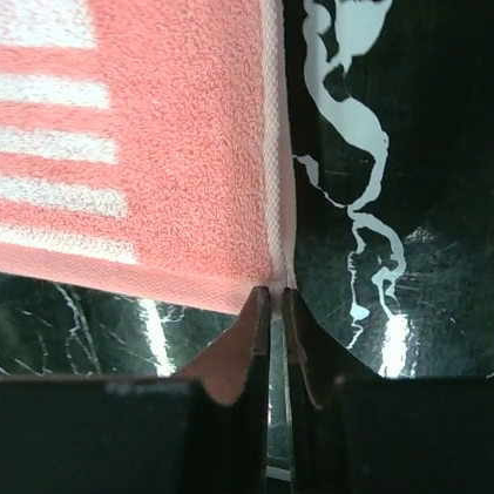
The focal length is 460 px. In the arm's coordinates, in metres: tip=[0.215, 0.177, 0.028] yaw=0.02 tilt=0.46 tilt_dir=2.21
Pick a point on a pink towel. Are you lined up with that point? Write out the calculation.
Pink towel: at (96, 129)
Going straight down, the gripper lands at: (287, 280)
Error right in the picture ≈ -0.064 m
Error up in the picture ≈ 0.049 m
Picture right, in the arm's axes = (cos(yaw), sin(yaw)) = (cos(0.02), sin(0.02)) = (1.000, 0.020)
Picture up, in the arm's axes = (-sin(yaw), cos(yaw)) = (-0.020, 1.000)
Move = error right × picture right + error up × picture up = -0.064 × (1.000, 0.020) + 0.049 × (-0.020, 1.000) = (-0.065, 0.048) m
Goal = tip + move = (0.215, 0.177) + (-0.065, 0.048) = (0.150, 0.225) m
Length of the move = √((-0.065)² + 0.048²) = 0.081 m
Lined up (within 0.02 m)? 0.081 ≥ 0.02, so no
